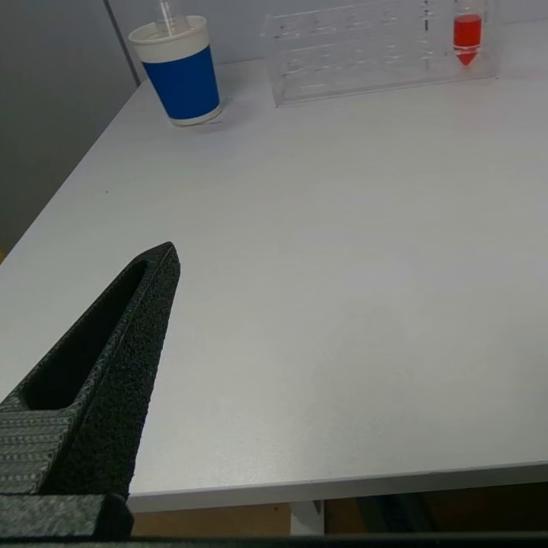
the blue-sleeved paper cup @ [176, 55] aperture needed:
66 millimeters.
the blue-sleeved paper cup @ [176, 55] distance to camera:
481 millimeters.
